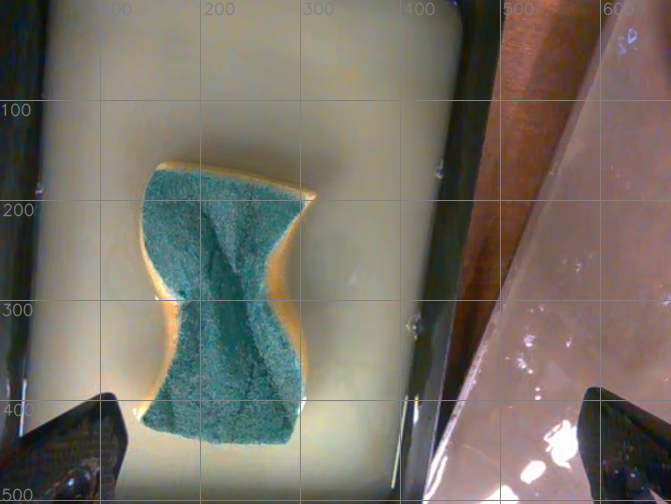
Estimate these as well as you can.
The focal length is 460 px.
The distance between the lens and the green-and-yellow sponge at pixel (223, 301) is 194 millimetres.
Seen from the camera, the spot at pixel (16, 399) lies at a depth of 213 millimetres.
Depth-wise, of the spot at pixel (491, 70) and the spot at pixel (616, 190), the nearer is the spot at pixel (491, 70).
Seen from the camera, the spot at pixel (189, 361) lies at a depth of 196 millimetres.
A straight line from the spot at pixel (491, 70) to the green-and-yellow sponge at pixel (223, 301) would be 161 millimetres long.
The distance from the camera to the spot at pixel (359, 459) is 238 millimetres.
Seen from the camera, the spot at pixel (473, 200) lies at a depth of 217 millimetres.
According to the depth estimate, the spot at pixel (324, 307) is 229 millimetres from the camera.
